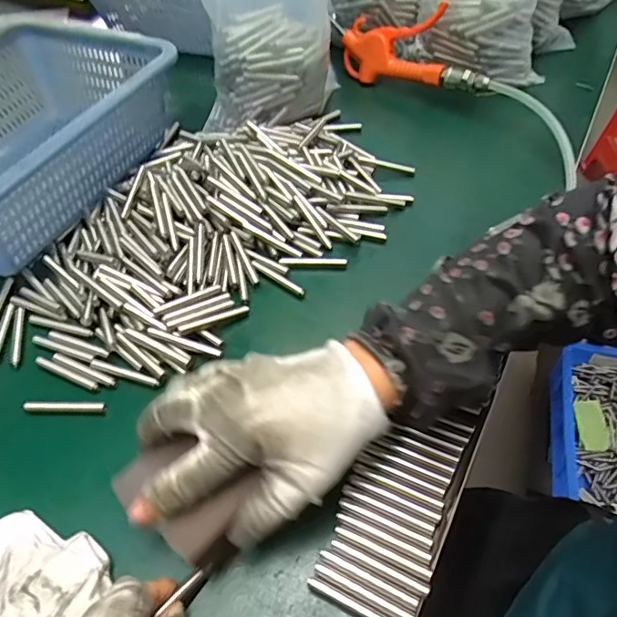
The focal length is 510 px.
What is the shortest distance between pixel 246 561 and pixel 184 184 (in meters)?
0.338

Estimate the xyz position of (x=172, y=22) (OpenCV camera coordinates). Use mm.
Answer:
(-181, -381, 700)

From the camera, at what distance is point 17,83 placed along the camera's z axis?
2.016 ft

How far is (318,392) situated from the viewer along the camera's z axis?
0.274m

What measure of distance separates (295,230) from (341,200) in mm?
52

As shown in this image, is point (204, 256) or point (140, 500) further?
point (204, 256)

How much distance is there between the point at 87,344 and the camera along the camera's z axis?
15.85 inches

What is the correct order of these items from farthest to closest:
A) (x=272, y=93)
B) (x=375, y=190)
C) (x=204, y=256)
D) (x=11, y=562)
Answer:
(x=272, y=93) > (x=375, y=190) > (x=204, y=256) > (x=11, y=562)

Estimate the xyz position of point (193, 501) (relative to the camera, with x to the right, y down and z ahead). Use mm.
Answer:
(-60, 101, 264)

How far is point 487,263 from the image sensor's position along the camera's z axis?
28.7 centimetres

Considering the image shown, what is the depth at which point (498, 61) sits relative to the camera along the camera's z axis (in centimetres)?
61.2

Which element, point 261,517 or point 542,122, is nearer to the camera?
point 261,517

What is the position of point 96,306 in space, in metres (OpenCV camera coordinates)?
(-0.172, -0.001, 0.418)

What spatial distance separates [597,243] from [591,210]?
0.023 metres

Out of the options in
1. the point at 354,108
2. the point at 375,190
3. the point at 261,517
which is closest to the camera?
the point at 261,517

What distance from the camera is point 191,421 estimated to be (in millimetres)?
276

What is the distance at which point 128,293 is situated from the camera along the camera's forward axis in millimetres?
415

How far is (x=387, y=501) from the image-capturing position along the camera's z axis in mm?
304

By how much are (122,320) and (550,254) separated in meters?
0.315

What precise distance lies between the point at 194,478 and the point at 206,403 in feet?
0.129

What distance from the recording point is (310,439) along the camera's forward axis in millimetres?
263

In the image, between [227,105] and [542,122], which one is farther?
[227,105]

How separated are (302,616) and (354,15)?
0.683 metres
